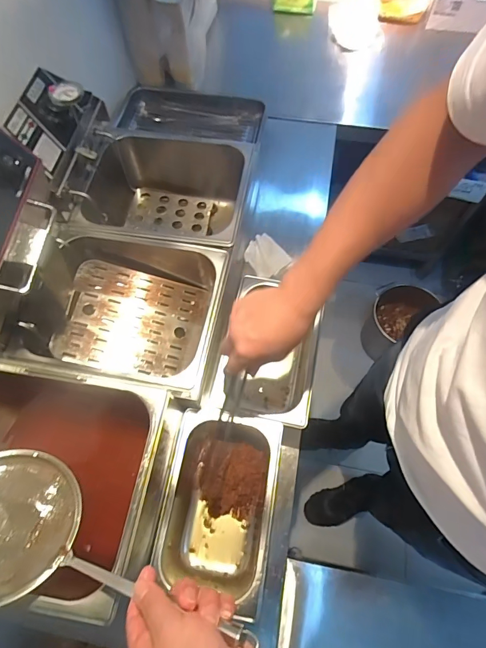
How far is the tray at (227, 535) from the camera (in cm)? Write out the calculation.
Endpoints: (279, 422), (236, 619)
Actual span: about 32.9 cm
Span in pixels = sqrt((279 - 236)^2 + (619 - 422)^2) = 202 px
Focal length: about 380 px
Distance from the camera = focal length * actual span / span in pixels = 380 * 32.9 / 202 = 61.9 cm
